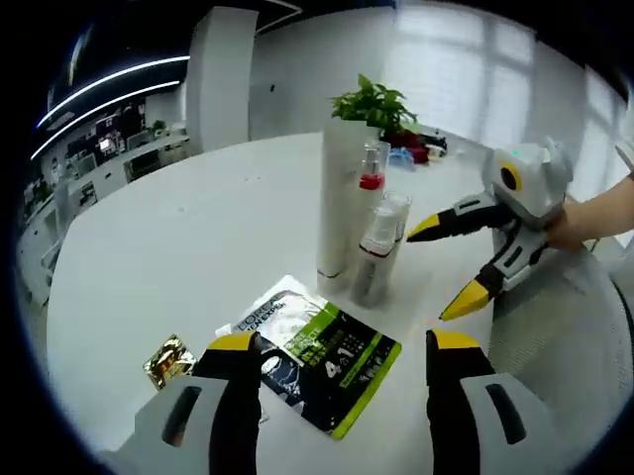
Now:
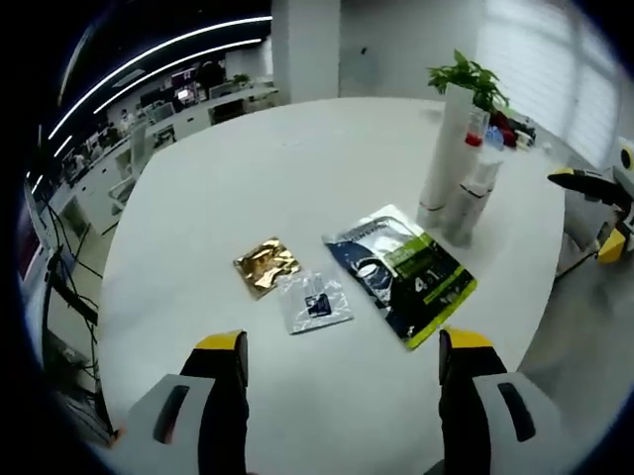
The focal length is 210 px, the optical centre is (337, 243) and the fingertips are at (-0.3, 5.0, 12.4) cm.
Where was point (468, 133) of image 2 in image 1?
[363, 175]
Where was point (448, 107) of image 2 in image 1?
[331, 153]
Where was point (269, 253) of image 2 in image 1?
[172, 355]
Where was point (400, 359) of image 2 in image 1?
[329, 453]
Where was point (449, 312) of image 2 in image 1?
[373, 389]
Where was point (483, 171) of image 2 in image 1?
[385, 224]
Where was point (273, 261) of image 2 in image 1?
[177, 365]
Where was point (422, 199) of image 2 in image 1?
[318, 266]
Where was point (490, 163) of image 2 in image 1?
[393, 213]
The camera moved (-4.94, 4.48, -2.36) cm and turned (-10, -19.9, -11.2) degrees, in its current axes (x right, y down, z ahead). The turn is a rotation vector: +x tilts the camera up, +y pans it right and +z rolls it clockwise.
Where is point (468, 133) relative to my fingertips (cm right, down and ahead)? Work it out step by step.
Same point in image 1: (363, 175)
Lens distortion: too large to triangulate
Depth by eye ≈ 19.3 cm
Right of the camera ≈ 15.9 cm
Down from the camera ≈ -13.5 cm
From the fingertips = (right, down, depth) - fingertips = (15.9, -13.5, 19.3) - (-0.3, 5.0, 12.4) = (16.2, -18.5, 6.9) cm
Between the fingers? no
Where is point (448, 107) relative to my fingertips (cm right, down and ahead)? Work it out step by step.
Same point in image 1: (331, 153)
Lens distortion: too large to triangulate
Depth by eye ≈ 14.6 cm
Right of the camera ≈ 10.4 cm
Down from the camera ≈ -12.8 cm
From the fingertips = (right, down, depth) - fingertips = (10.4, -12.8, 14.6) - (-0.3, 5.0, 12.4) = (10.7, -17.8, 2.2) cm
Between the fingers? no
